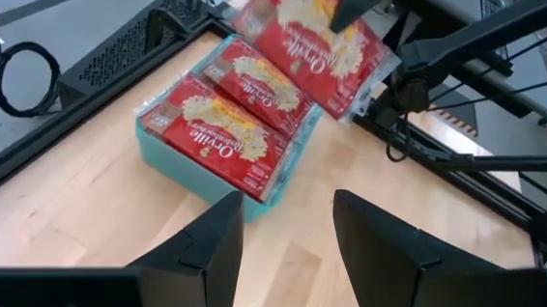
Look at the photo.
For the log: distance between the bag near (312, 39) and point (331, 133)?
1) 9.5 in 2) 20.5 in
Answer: 1)
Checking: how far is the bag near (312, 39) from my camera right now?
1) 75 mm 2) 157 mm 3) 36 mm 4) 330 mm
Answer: 4)
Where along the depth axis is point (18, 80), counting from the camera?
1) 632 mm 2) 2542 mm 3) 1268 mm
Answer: 3)
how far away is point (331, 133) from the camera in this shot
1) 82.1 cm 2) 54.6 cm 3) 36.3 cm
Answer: 2)
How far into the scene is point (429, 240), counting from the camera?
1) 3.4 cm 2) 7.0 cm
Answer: 2)
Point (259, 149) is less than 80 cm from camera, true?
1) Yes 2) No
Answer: 1)
